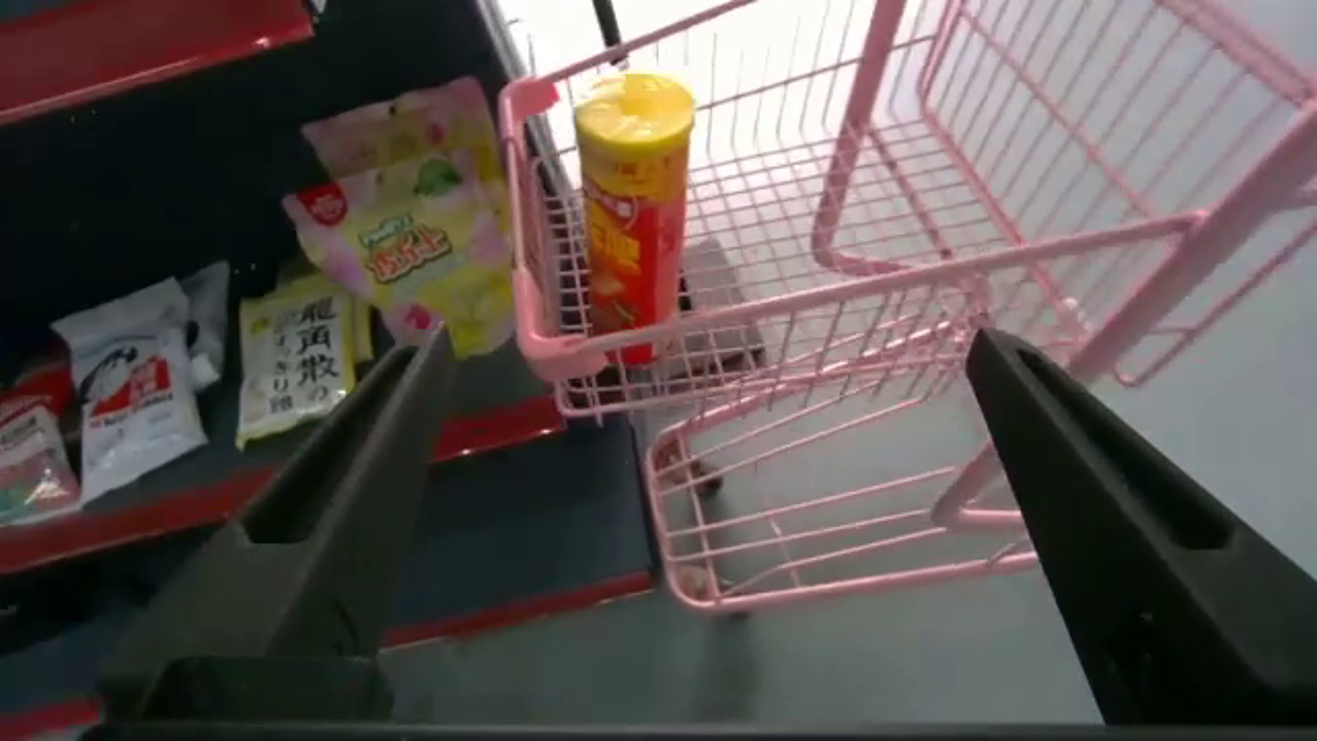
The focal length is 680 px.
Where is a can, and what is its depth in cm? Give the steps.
Pixel: (632, 206)
Opposite edges: (585, 201), (686, 201)
Size in pixels = 686 − 585 = 101 px
True size ≈ 6.1 cm
Depth = focal length × true size / size in pixels = 680 × 6.1 / 101 = 41.1 cm
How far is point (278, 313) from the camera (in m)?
0.737
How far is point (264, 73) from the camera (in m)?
0.648
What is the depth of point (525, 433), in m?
0.662
